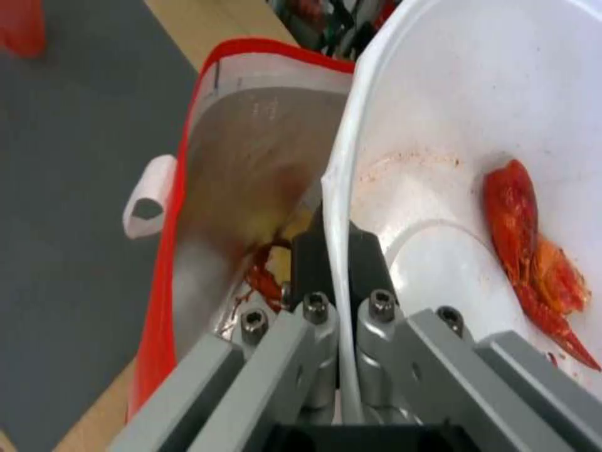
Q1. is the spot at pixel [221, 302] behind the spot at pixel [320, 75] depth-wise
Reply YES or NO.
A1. YES

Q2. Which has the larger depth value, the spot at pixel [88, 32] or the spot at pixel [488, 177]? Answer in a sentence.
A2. Between the spot at pixel [88, 32] and the spot at pixel [488, 177], the greater distance from the camera belongs to the spot at pixel [88, 32].

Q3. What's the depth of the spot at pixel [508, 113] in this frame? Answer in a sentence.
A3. Looking through the camera, the spot at pixel [508, 113] is about 18.2 cm away.

